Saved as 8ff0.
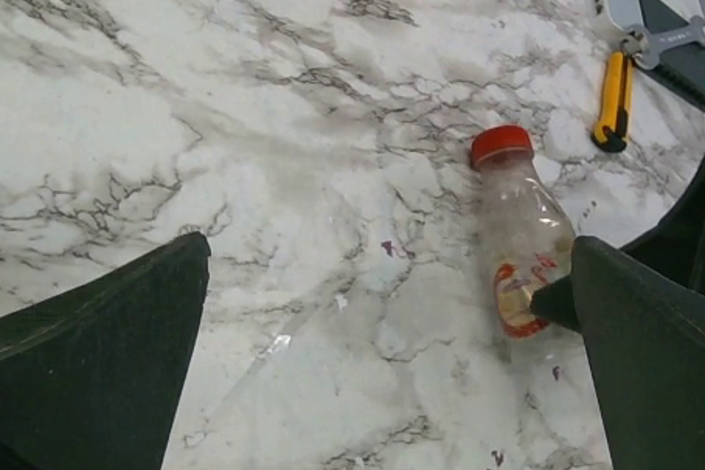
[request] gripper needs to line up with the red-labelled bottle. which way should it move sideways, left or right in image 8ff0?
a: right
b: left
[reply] a: right
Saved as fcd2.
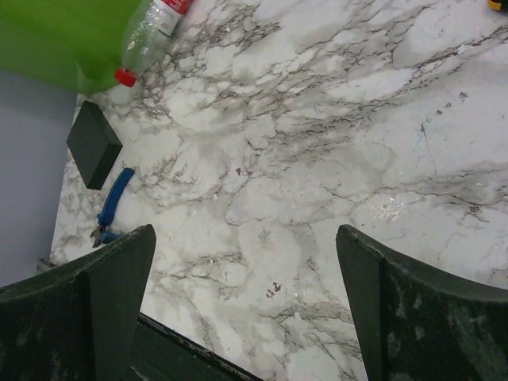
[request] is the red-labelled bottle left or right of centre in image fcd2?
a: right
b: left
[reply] b: left
